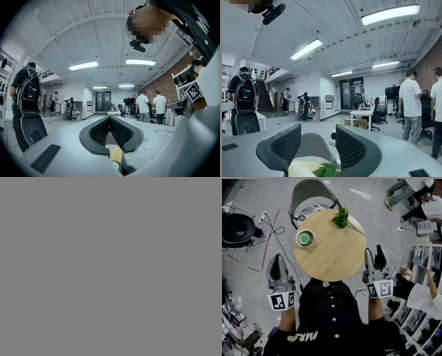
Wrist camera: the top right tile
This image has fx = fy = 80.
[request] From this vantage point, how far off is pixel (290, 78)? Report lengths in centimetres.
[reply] 528.1 centimetres.
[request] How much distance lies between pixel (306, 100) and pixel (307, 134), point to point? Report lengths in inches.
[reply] 125.3 inches.
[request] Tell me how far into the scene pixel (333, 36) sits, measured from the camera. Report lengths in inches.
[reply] 78.6 inches.
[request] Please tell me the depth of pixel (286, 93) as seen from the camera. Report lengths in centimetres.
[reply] 449.1 centimetres.
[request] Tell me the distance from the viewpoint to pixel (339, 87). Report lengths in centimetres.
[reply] 610.4 centimetres.
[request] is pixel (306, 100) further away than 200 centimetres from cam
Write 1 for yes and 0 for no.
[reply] 1
